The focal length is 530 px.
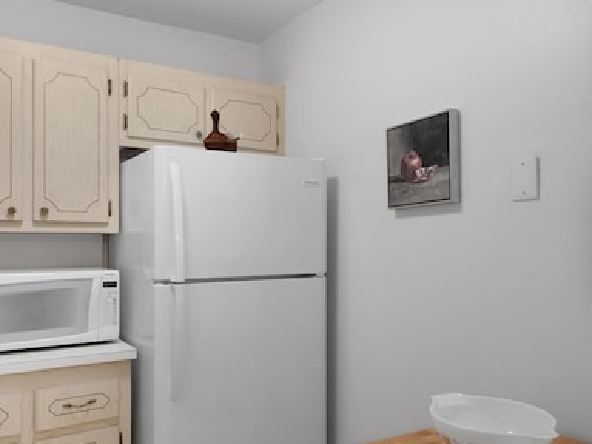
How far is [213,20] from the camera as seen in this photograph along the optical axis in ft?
9.05

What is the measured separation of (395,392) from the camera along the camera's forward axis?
6.79ft

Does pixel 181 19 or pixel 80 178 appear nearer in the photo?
pixel 80 178

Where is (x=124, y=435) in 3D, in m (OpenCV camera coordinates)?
(-0.68, 0.85, 2.06)

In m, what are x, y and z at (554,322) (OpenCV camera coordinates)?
(0.74, 0.29, 1.54)

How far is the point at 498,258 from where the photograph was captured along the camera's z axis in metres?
1.70

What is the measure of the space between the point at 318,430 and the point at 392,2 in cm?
179

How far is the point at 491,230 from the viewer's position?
173cm

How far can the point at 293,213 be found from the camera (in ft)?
7.34

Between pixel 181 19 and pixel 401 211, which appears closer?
pixel 401 211

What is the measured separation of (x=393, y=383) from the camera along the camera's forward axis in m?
2.08

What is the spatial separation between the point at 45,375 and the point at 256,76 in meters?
1.95

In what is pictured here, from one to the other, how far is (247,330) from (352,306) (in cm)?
49

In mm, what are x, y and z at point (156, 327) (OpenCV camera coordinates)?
(-518, 393, 1943)

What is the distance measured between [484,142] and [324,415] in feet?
4.31

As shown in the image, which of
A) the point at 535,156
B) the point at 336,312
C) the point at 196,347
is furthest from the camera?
the point at 336,312

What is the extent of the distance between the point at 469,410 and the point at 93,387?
1379 millimetres

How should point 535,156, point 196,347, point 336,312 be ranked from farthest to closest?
point 336,312 > point 196,347 > point 535,156

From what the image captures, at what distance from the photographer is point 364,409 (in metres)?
2.22

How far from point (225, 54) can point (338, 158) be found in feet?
3.38

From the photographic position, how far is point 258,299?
214 centimetres

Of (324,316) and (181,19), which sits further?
(181,19)

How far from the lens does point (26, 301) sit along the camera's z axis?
2014mm
